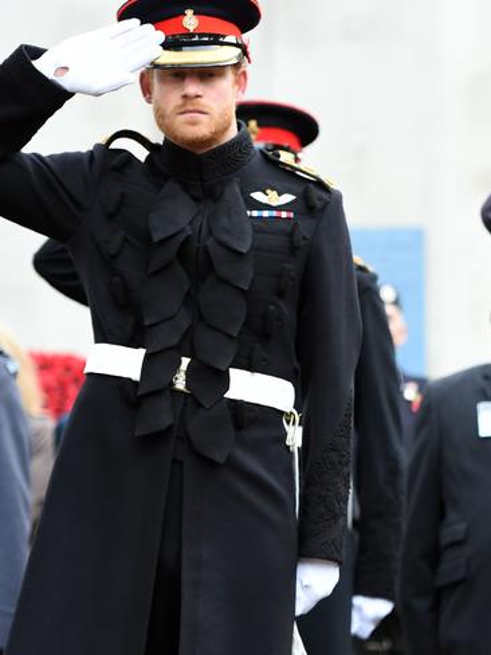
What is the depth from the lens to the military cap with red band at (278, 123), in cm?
1678.1
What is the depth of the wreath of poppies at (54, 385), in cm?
2285.9
